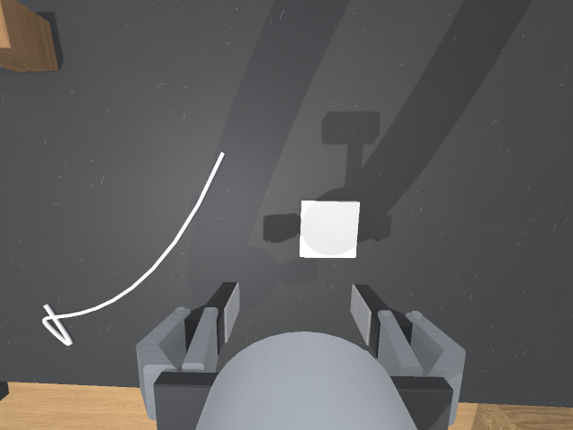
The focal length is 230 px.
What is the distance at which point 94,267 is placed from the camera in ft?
0.86

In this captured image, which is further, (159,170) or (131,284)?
(131,284)

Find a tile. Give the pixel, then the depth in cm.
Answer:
(329, 228), 25.5 cm

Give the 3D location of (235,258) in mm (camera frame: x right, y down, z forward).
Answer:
(-61, 51, 266)

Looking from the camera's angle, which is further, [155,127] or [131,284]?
[131,284]

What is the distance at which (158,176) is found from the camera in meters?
0.25

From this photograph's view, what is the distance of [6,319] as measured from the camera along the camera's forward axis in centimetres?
26.9

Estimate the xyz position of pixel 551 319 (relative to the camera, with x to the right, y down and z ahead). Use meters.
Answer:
(0.347, 0.136, 0.296)

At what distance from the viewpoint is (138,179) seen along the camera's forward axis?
0.810 ft

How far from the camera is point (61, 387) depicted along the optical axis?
1079mm

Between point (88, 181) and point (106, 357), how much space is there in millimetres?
218

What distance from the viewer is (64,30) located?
22.0 cm

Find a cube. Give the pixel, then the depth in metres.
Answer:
(25,39), 0.196 metres

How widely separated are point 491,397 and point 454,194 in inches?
11.61

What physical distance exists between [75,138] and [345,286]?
34.0cm

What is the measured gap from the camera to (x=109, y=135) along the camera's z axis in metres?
0.24

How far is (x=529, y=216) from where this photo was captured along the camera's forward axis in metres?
0.27

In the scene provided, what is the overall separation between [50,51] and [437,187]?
1.383ft
